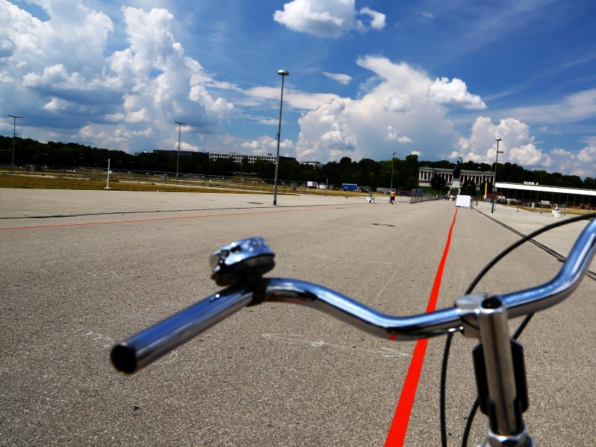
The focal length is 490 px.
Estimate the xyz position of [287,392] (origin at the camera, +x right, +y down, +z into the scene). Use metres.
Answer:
(-0.08, 1.27, 3.73)

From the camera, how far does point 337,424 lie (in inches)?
129

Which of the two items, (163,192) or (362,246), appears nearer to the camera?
(362,246)

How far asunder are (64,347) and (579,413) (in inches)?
166

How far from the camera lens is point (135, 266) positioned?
25.8ft

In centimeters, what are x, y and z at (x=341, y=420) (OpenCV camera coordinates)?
(30, 133, 335)

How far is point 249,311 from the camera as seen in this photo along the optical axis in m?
5.92

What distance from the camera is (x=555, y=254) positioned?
46.6 feet

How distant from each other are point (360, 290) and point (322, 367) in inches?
119

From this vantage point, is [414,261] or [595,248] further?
[414,261]

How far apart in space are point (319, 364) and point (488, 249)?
11.3 metres

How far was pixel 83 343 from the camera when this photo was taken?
449 cm

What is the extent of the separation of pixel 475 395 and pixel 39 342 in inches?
149

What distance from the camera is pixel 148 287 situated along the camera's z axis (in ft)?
21.5

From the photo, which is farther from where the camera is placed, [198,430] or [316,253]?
[316,253]

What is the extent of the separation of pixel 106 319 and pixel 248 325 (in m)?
1.48

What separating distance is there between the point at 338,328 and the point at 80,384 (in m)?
2.70

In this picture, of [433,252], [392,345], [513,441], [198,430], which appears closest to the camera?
[513,441]

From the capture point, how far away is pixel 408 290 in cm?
754

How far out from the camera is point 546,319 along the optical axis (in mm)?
6461

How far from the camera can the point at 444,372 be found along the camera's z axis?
5.23 feet

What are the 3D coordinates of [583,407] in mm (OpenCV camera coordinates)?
(2186, 1405, 3779)

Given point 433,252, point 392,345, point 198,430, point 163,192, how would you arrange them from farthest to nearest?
point 163,192, point 433,252, point 392,345, point 198,430
